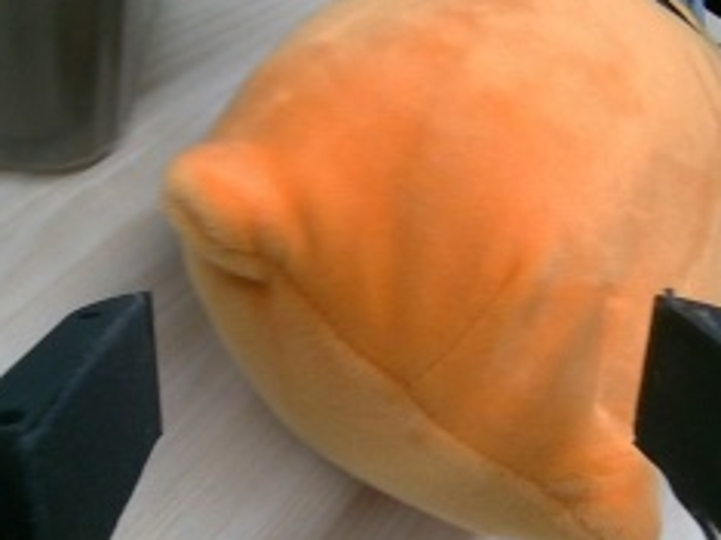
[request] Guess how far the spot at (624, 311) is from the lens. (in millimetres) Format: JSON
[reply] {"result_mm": 106}
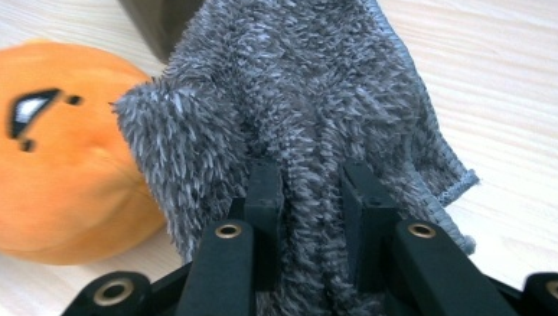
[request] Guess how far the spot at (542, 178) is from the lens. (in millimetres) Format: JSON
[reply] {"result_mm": 204}
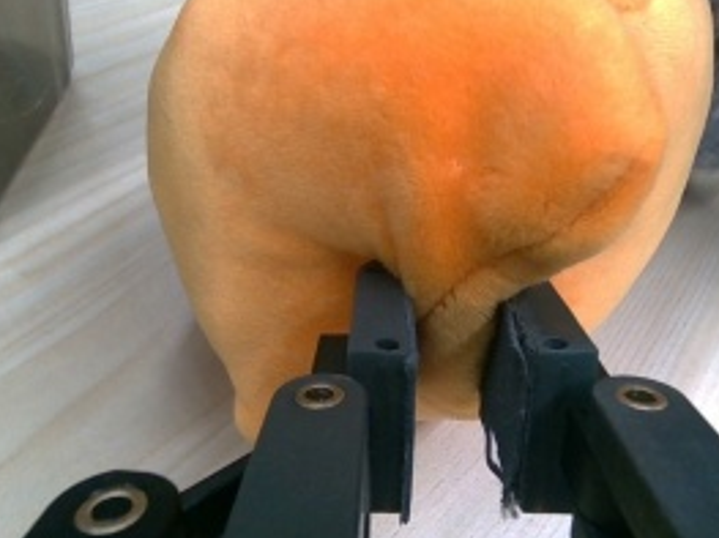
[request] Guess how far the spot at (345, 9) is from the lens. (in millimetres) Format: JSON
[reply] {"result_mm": 80}
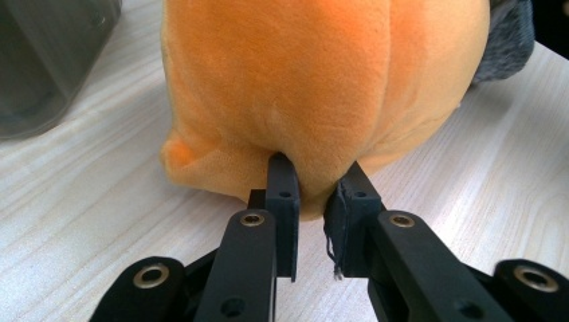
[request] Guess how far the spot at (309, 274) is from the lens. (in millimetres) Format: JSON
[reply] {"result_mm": 136}
